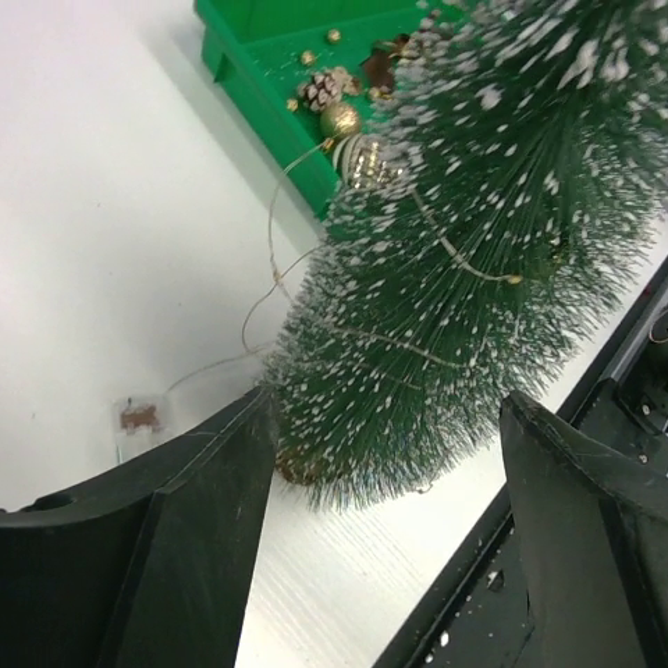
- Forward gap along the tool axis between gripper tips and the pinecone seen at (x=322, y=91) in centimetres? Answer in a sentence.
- I'd say 40.8 centimetres.
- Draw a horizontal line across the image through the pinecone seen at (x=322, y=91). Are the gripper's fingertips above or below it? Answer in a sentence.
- The gripper's fingertips appear below the pinecone seen at (x=322, y=91) in the image.
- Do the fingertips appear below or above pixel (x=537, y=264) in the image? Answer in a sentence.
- In the image, the fingertips are below pixel (x=537, y=264).
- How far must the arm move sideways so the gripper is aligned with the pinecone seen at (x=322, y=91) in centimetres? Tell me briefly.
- Approximately 6.1 centimetres left.
